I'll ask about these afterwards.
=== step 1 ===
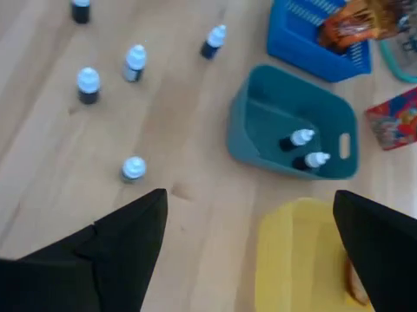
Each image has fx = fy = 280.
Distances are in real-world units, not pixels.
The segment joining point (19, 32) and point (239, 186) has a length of 263 mm.
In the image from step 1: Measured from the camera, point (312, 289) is 315 mm away.
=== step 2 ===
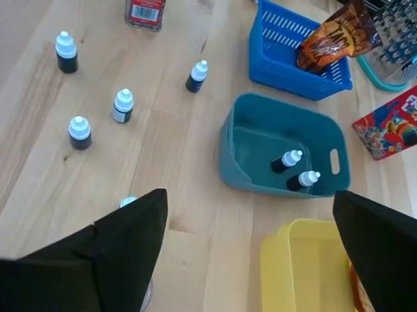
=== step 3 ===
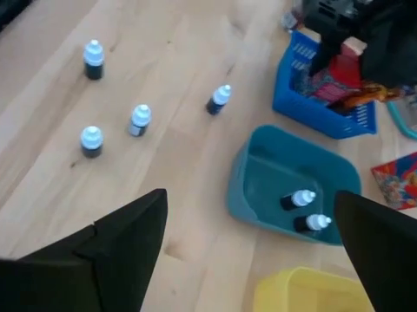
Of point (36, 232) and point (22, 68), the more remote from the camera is point (22, 68).
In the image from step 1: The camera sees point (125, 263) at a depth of 74 mm.
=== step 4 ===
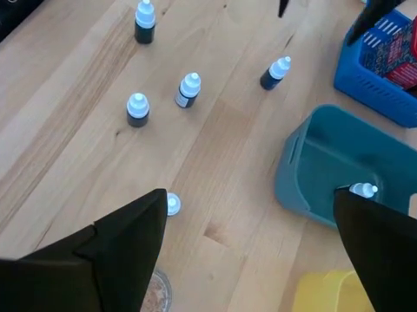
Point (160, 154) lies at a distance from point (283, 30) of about 223 mm.
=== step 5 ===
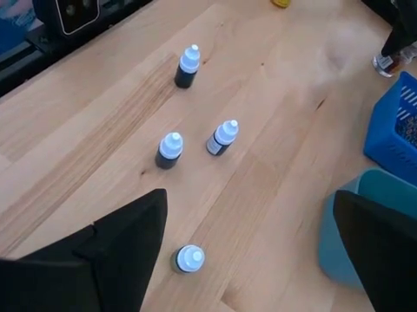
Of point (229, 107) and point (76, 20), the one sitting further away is point (229, 107).
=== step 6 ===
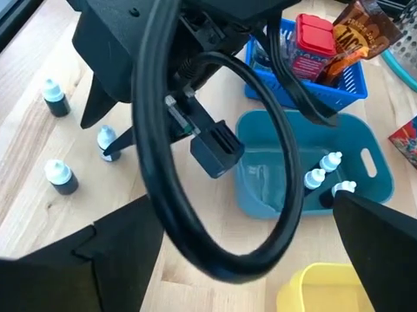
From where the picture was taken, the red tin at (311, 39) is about 306 mm away.
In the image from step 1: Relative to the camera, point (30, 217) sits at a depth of 238 mm.
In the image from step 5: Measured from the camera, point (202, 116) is 285 mm away.
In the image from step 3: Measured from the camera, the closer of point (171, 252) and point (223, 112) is point (171, 252).
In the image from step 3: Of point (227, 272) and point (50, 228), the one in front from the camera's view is point (50, 228).
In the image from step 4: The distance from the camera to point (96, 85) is 268 mm.
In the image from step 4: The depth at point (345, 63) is 317 mm.
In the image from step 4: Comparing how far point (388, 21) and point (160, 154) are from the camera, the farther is point (388, 21).
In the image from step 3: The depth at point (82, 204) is 267 mm.
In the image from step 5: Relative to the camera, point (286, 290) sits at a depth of 240 mm.
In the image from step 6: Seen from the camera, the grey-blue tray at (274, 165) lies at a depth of 320 mm.
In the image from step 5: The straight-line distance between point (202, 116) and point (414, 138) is 249 mm.
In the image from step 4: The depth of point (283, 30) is 345 mm.
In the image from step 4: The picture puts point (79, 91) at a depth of 263 mm.
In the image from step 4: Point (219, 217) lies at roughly 266 mm from the camera.
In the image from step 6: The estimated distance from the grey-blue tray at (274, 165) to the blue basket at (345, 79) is 157 mm.
